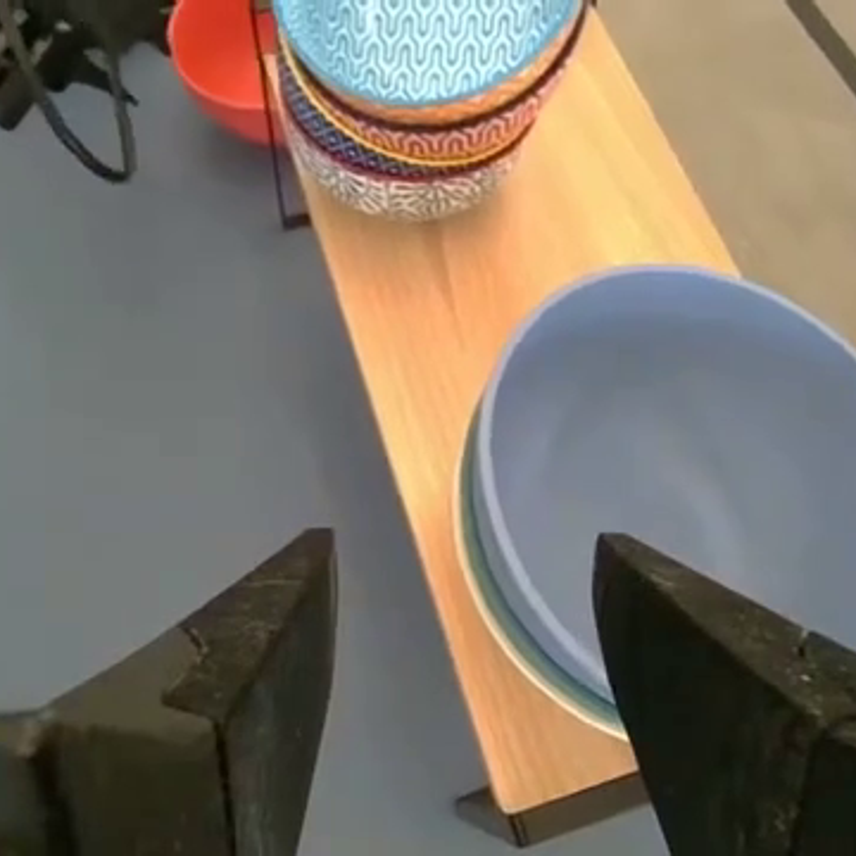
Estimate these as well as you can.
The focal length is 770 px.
Which way and how far, horizontally and vertically, to line the fingers up with the light blue patterned bowl at (x=395, y=51) (centimeters)?
left 1.1 centimetres; up 8.9 centimetres

